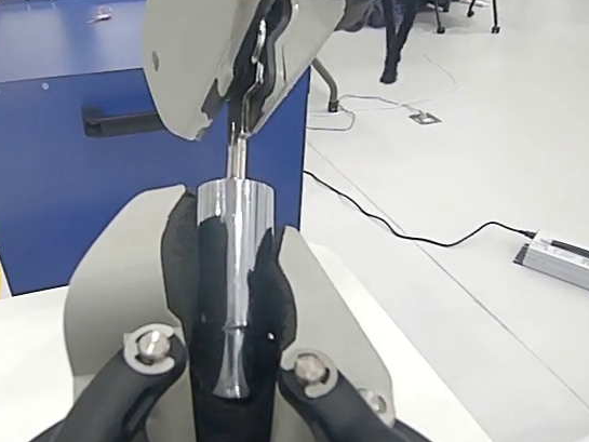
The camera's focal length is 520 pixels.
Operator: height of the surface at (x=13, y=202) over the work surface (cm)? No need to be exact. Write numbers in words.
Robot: Eight centimetres.
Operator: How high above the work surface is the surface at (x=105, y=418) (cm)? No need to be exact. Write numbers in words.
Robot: Thirty centimetres.
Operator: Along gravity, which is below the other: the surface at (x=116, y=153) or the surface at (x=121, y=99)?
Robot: The surface at (x=116, y=153).
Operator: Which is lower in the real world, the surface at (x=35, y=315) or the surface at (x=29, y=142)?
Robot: The surface at (x=35, y=315).
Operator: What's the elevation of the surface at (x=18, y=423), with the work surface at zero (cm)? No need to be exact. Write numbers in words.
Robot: Zero centimetres.
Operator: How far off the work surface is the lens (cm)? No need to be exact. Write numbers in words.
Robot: Thirty-seven centimetres.
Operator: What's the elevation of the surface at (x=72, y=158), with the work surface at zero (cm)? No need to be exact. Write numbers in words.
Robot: Thirteen centimetres.
